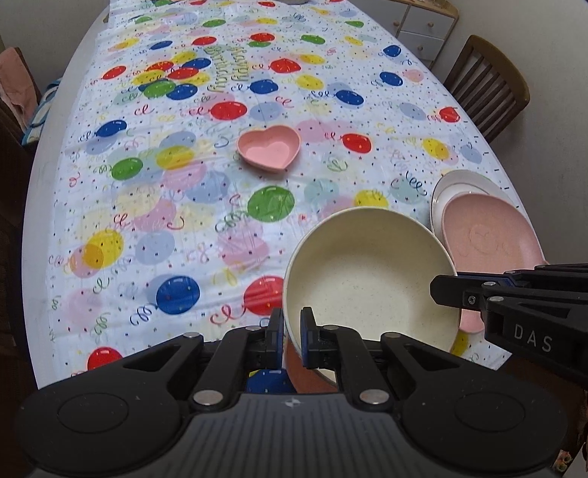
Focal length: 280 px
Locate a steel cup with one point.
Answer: I don't see any steel cup in this image.
How far away does the surface at 320,284 sit from the point where this was shot?
Answer: About 176 mm.
I'm wondering how far the surface at 430,259 is from the large cream bowl seen at 370,274.
Answer: About 42 mm.
Where in the image do you see a small pink heart-shaped dish, and how far from the camera (in mm)?
Answer: 268,147, 334 mm
If you measured straight from the surface at 220,27 to the surface at 183,184 with a ruler, what would you get?
Answer: About 422 mm.
